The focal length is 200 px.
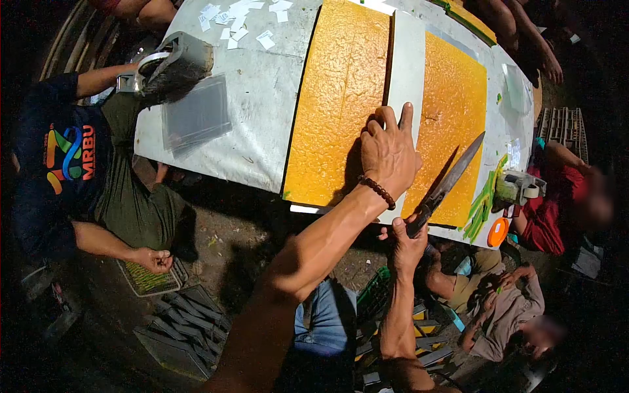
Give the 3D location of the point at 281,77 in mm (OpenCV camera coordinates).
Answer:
(-68, -216, 319)

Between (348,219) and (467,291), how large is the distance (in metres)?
0.929

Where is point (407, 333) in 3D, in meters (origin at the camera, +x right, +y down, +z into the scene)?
(0.178, 0.279, 0.308)

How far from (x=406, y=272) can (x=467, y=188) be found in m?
0.245

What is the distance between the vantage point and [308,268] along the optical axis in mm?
239

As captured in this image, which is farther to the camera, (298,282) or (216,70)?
(216,70)

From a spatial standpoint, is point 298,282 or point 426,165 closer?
point 298,282

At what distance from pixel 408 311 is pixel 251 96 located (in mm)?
507

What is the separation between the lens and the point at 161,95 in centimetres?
28.6

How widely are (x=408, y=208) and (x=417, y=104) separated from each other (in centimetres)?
20.2

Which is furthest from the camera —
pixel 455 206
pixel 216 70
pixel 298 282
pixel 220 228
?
pixel 220 228

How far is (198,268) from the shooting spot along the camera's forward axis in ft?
3.425

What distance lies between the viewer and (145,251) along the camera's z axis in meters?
0.384

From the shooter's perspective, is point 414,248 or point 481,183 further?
point 481,183

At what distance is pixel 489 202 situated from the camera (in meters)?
0.409

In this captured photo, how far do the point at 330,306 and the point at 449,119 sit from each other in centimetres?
62.8

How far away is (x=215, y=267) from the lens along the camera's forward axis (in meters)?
1.062

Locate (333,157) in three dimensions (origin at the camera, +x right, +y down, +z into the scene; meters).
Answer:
(0.024, -0.065, 0.339)

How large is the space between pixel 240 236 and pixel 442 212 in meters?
0.997

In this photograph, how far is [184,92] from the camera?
296 millimetres

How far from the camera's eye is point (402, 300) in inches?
13.08

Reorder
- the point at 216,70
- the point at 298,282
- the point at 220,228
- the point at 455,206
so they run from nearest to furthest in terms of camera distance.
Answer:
the point at 298,282, the point at 216,70, the point at 455,206, the point at 220,228

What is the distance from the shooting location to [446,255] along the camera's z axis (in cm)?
118.9
